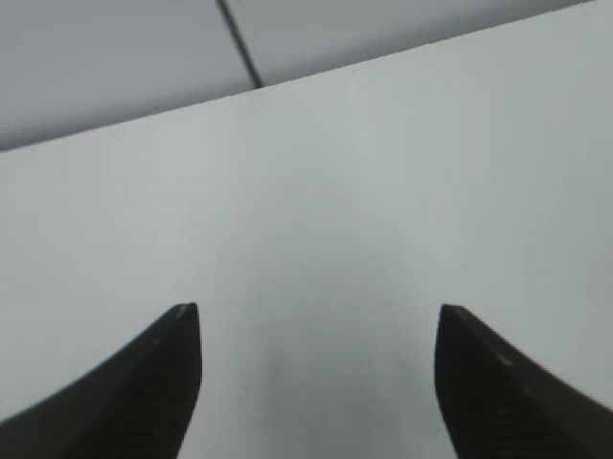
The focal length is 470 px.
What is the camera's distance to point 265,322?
0.26 m

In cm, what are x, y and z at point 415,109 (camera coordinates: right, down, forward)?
(7.0, -6.7, 30.4)

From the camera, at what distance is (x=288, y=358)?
0.815 ft

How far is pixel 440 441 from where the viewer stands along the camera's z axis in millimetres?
218

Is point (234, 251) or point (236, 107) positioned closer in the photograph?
point (234, 251)

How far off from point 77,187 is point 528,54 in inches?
12.54

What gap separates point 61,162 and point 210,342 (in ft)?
0.64

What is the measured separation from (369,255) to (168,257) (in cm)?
12.5

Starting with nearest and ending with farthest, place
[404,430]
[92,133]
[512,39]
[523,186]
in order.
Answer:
[404,430]
[523,186]
[512,39]
[92,133]

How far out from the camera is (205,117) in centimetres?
34.6

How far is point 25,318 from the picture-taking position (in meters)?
0.30

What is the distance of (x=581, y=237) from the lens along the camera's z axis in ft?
0.80

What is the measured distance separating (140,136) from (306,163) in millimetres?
134

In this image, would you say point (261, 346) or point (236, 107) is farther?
point (236, 107)

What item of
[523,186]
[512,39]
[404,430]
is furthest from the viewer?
[512,39]

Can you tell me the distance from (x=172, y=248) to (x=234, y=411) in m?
0.11

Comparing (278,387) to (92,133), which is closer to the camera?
(278,387)

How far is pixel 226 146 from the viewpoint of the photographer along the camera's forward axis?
32.6 cm

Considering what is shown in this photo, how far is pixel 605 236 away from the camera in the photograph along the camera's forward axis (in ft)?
0.79

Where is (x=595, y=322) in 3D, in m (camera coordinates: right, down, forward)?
(0.136, 0.052, 0.225)

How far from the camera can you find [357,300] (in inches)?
10.02

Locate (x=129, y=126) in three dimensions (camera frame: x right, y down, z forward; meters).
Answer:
(-0.134, -0.066, 0.360)

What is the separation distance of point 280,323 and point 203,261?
0.210 ft
